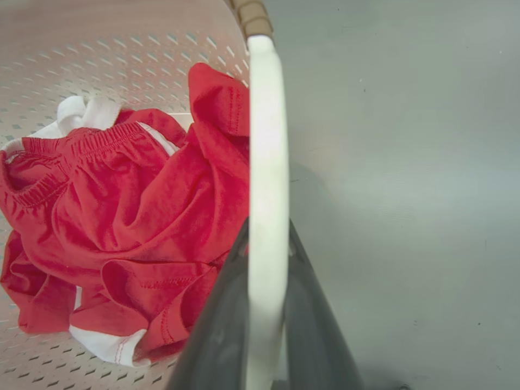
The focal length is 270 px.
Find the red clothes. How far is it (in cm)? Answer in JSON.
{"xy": [121, 205], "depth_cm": 17.7}
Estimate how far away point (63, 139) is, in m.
0.217
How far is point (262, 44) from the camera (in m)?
0.083
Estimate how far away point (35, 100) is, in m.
0.213
